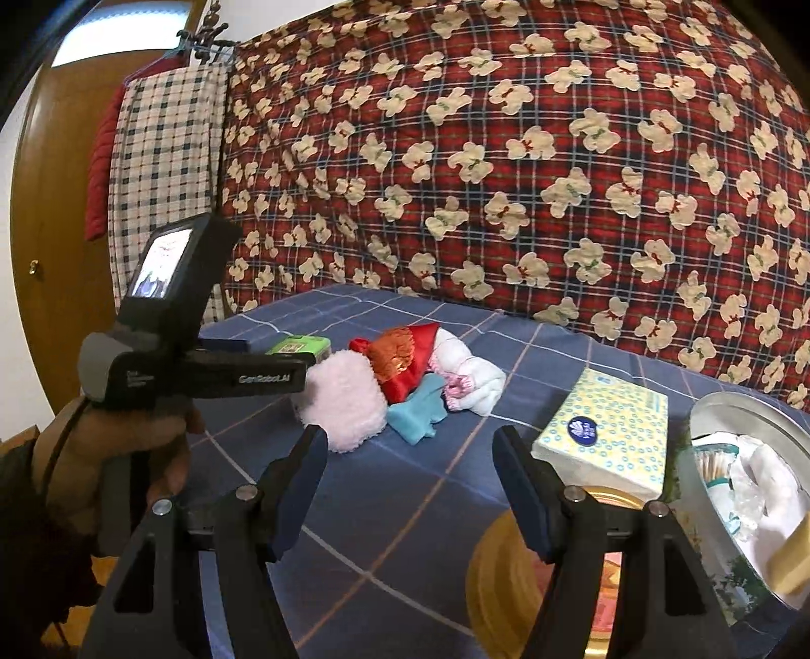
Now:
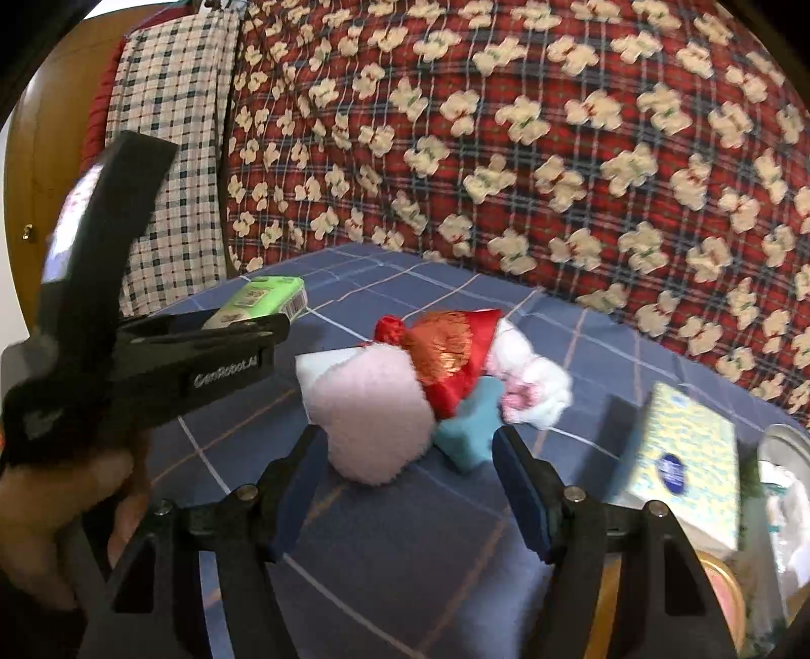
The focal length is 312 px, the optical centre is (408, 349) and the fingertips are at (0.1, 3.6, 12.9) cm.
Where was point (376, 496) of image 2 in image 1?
[341, 460]
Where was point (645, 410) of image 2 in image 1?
[571, 390]
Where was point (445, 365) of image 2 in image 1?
[396, 366]
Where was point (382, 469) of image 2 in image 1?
[347, 442]
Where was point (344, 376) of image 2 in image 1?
[318, 374]
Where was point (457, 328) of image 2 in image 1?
[404, 338]
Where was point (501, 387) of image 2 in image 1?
[444, 382]
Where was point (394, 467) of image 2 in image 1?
[356, 441]
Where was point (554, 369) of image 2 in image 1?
[486, 364]
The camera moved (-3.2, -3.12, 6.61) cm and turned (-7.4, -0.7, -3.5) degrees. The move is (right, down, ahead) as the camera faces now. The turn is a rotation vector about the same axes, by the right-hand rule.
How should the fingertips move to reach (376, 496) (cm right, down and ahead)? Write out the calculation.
Same point in image 1: (341, 460)
Lens distortion: small
Without the rotation = (341, 460) rotated by (7.4, 0.7, 3.5) degrees = (342, 412)
Disparity in y = 412 − 496 = -84 px
Pixels from centre = 412 − 349 = 63 px
Depth = (focal length × move down − pixels from centre × move ahead) ÷ disparity = (312 × (-3.12) − 63 × 6.61) ÷ (-84) = (-973.44 − 416.43) ÷ (-84) = -1389.87 ÷ (-84) = 16.5 cm
Right of the camera ≈ -1.9 cm
Down from the camera ≈ 8.5 cm
From the fingertips = (right, down, depth) − fingertips = (-1.9, 8.5, 16.5) − (0.1, 3.6, 12.9) = (-2.0, 4.9, 3.6) cm
Is that point where the fingertips would close? no
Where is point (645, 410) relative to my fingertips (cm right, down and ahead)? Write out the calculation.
Same point in image 1: (571, 390)
Lens distortion: too large to triangulate
Depth by eye ≈ 18.0 cm
Right of the camera ≈ 17.7 cm
Down from the camera ≈ 4.6 cm
From the fingertips = (right, down, depth) − fingertips = (17.7, 4.6, 18.0) − (0.1, 3.6, 12.9) = (17.6, 1.0, 5.1) cm
Is that point where the fingertips would close? no
